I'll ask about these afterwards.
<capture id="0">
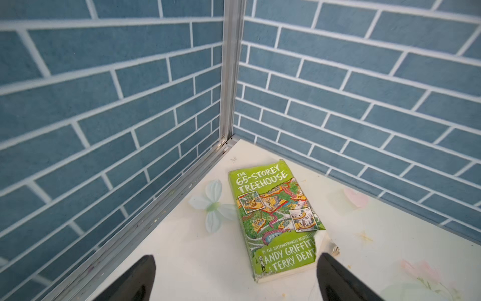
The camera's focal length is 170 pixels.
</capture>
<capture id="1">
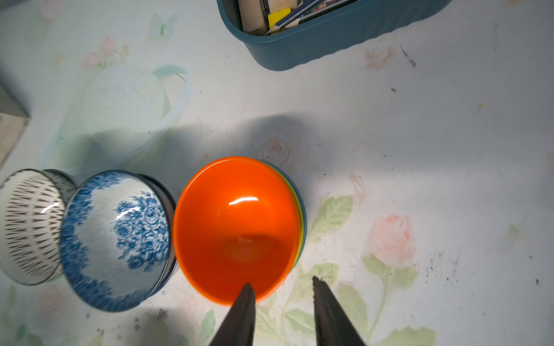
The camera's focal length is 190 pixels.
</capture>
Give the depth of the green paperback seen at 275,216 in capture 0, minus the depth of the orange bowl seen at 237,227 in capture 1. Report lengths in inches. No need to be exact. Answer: 4 inches
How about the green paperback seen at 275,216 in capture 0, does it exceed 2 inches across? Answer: Yes
